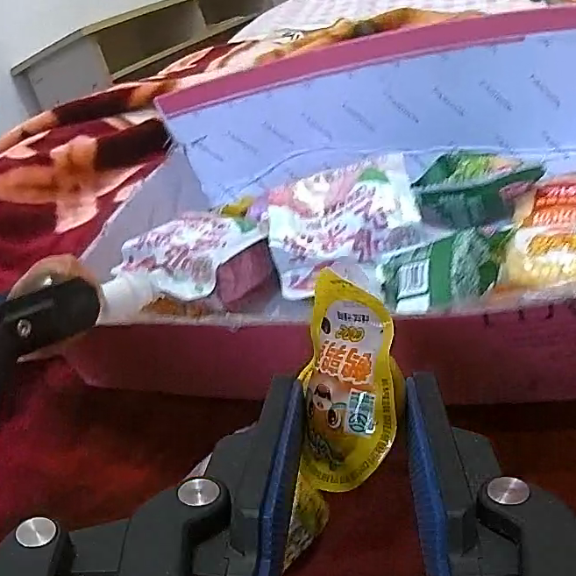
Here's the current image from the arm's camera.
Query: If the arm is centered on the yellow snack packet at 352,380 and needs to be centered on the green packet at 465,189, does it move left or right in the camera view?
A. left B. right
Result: B.
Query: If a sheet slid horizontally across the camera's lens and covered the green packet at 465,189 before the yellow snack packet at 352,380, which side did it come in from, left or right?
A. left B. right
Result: B.
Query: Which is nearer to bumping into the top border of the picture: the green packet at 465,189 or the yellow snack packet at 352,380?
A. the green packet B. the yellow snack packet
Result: A.
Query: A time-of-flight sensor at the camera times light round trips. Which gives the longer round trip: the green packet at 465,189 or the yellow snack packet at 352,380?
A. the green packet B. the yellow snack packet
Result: A.
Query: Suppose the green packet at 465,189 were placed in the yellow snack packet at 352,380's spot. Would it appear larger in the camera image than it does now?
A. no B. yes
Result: B.
